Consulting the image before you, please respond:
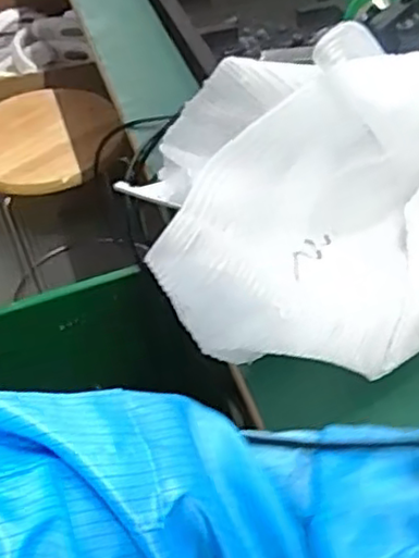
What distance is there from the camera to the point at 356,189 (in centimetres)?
58.5

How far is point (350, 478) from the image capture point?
33.5 centimetres

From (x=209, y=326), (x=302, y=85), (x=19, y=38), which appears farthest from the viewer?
(x=19, y=38)

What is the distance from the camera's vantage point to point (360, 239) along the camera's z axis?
575mm

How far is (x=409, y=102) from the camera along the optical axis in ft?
1.800

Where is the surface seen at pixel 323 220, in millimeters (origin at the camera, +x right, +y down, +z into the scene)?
(98, -50, 595)

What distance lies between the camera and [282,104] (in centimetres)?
54.2

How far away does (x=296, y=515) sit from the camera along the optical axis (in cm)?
34.2

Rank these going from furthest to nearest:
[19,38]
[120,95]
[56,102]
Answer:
[19,38] → [56,102] → [120,95]

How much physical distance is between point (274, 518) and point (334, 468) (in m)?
0.039

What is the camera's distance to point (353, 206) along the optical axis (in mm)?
591

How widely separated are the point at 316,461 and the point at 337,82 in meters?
0.304

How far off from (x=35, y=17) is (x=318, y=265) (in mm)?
1448

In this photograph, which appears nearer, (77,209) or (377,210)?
(377,210)

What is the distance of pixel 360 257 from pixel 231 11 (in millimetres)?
528

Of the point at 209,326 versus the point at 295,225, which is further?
the point at 295,225

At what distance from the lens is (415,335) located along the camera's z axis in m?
0.506

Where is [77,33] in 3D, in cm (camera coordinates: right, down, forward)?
(-30.3, -57.4, 172.5)

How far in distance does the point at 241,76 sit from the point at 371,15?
0.460 ft

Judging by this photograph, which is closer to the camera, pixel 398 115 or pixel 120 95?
pixel 398 115

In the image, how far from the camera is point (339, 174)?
57.6cm

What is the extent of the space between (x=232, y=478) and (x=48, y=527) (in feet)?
0.342

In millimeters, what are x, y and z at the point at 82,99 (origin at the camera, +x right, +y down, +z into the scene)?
(-238, -340, 1394)
